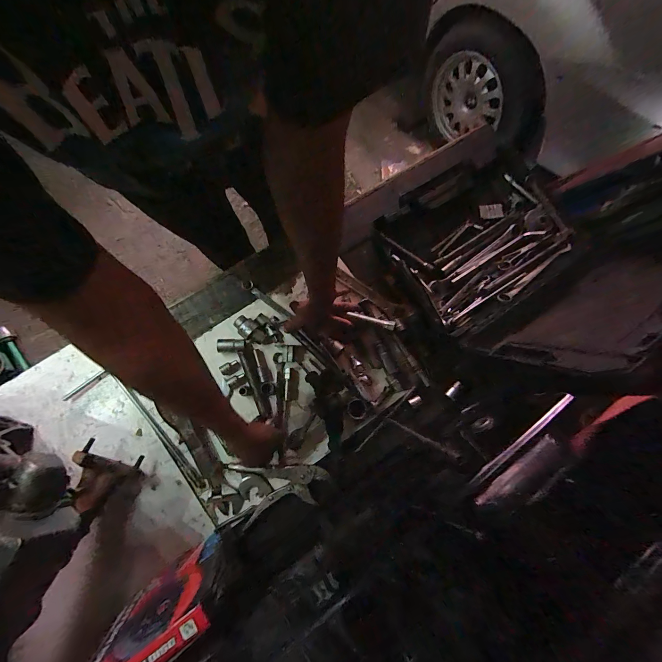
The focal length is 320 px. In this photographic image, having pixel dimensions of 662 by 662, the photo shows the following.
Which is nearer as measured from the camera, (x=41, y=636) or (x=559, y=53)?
(x=41, y=636)

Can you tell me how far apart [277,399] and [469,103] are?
1.535 metres

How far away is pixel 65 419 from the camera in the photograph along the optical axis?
62.3 centimetres

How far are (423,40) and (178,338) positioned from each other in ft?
5.991

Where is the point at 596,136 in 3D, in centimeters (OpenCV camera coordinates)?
(83.9, -61.6, 99.9)

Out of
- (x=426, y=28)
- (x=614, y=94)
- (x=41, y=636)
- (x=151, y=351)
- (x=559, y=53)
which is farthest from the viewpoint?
(x=426, y=28)

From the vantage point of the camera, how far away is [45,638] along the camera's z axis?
1.781 ft

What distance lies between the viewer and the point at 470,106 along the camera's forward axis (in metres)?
1.394

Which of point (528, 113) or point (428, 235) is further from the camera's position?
point (528, 113)

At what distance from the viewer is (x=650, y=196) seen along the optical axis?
74.7cm

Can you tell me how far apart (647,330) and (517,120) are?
1166 mm

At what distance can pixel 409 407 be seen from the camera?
673 mm

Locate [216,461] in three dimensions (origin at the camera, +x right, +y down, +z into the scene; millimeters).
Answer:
(-228, 260, 631)

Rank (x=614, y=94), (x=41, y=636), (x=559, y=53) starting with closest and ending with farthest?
1. (x=41, y=636)
2. (x=614, y=94)
3. (x=559, y=53)

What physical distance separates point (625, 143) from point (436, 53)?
94.5cm

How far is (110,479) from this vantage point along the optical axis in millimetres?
596

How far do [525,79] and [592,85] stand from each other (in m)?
0.272

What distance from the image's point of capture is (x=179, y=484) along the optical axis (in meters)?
0.627

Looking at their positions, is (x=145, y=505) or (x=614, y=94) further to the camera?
(x=614, y=94)

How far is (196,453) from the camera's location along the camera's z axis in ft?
2.039

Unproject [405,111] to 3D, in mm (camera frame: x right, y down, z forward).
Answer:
(399, -1178, 1700)

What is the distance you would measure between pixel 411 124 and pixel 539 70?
701 millimetres

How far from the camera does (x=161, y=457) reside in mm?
630
